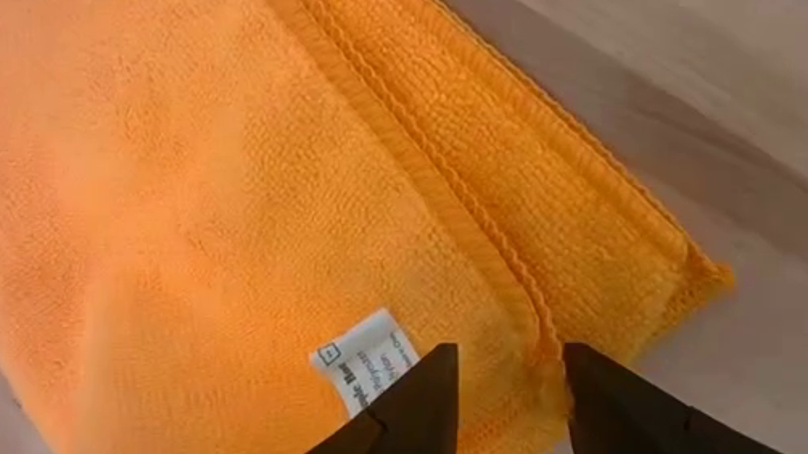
- the white label lateral side vs the fingertips: Left
- the white label approach depth from the gripper tips: 0.019 metres
